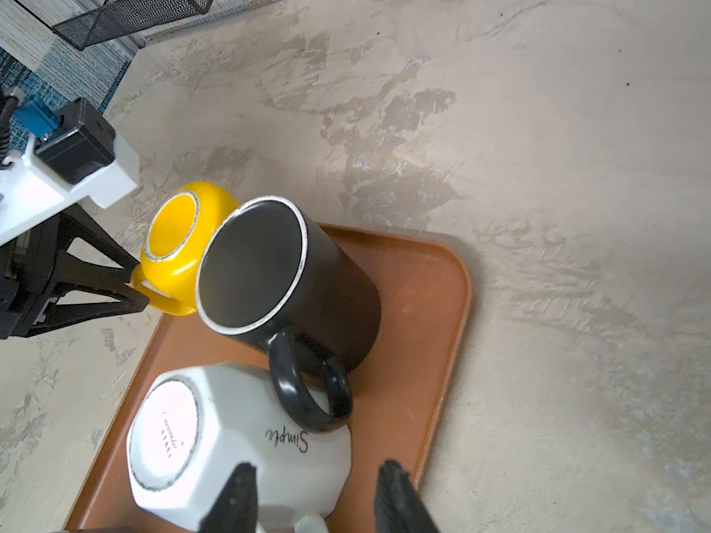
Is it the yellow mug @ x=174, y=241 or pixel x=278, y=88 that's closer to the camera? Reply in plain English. That would be the yellow mug @ x=174, y=241.
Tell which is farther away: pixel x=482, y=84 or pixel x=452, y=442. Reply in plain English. Looks like pixel x=482, y=84.
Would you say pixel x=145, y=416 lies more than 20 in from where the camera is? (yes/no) No
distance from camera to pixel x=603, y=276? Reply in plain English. Somewhere near 9.5 in.
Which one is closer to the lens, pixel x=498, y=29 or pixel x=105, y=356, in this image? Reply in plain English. Pixel x=498, y=29 is nearer the lens.
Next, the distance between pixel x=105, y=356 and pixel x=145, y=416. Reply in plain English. That's roughly 10.7 in.
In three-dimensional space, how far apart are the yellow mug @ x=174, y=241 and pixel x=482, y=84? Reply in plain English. My estimate is 10.1 in.
